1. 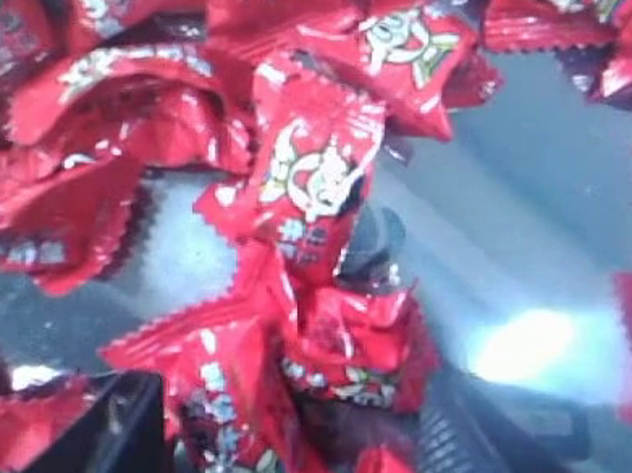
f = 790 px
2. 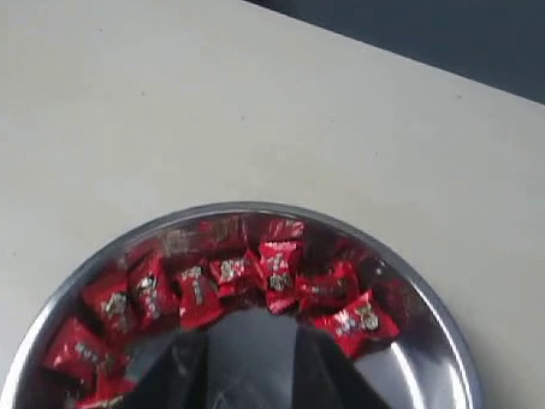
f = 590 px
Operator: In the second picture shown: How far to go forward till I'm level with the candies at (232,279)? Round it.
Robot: 9 in more.
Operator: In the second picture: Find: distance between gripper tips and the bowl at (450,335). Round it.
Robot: The fingertips are 8 in from the bowl at (450,335).
